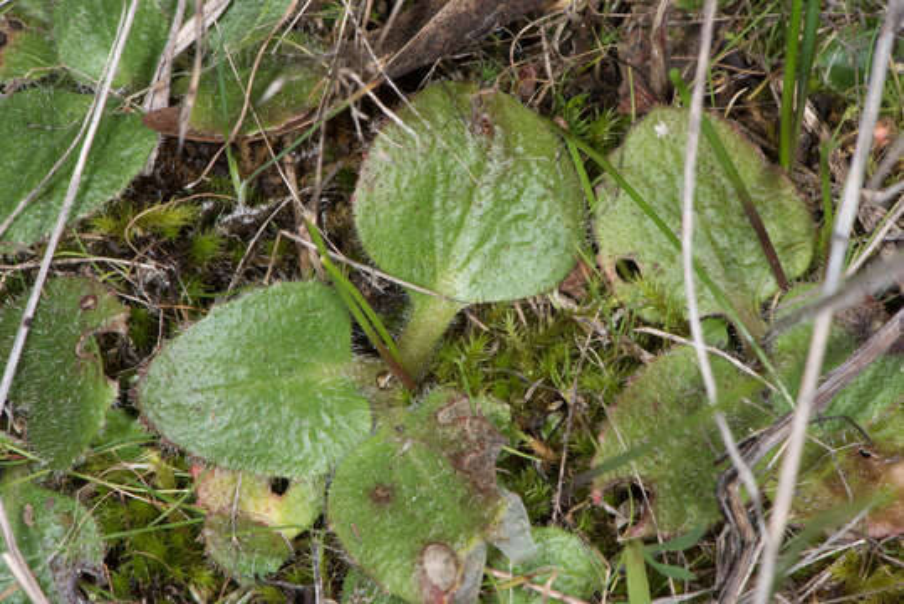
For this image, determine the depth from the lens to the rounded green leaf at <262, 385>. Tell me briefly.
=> Maybe 13.0 centimeters.
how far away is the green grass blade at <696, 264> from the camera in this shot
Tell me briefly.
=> About 12.9 centimeters from the camera.
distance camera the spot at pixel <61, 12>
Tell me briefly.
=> Around 14.1 centimeters.
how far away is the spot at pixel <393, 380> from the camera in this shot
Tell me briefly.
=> I'd estimate 13.5 centimeters.
